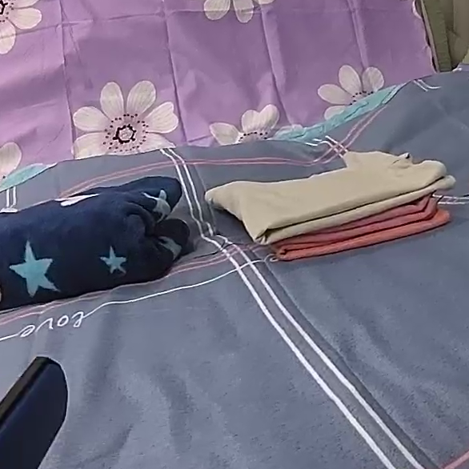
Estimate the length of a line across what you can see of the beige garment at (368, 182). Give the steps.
Physical size ≈ 22.4 cm
Edges: (236, 217), (442, 164)
Size in the image = √((442 − 236)² + (217 − 164)²) = 213 px
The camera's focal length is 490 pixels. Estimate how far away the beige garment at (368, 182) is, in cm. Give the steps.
Distance = focal length × physical size ÷ size in the image = 490 × 22.4 ÷ 213 = 51.5 cm
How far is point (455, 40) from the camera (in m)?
1.457
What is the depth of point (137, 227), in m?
0.456
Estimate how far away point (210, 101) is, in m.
1.104
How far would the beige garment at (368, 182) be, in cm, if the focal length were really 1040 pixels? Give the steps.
Distance = focal length × physical size ÷ size in the image = 1040 × 22.4 ÷ 213 = 109.4 cm
